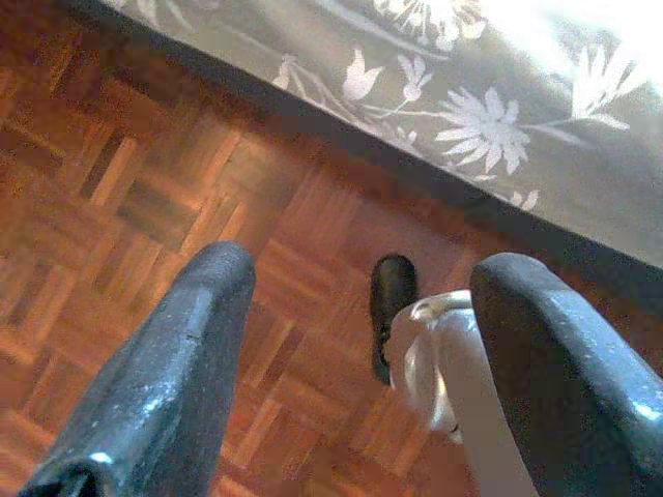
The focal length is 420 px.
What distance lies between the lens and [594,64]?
10.07 inches

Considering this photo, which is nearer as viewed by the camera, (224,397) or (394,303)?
(224,397)

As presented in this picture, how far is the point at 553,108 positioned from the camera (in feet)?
0.928

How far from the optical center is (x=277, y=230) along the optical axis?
26.93 inches

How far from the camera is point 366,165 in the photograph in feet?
2.217

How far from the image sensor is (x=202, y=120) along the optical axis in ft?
2.271

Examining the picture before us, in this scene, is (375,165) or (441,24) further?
(375,165)

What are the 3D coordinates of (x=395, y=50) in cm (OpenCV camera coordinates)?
(4.6, -14.4, 30.4)

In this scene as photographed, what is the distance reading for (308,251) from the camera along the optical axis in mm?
683

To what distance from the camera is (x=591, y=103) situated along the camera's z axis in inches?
10.57

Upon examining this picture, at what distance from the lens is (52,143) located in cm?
71.3

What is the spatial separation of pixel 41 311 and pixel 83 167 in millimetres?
255

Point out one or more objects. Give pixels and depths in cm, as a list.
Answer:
- parquet floor [123,186]: 69.9 cm

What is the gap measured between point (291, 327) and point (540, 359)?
63.1 centimetres

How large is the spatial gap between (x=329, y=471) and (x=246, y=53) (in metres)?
0.630

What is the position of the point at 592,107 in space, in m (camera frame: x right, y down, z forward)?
(0.169, -0.092, 0.270)

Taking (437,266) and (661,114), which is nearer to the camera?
(661,114)

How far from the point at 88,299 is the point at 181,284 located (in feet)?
2.419
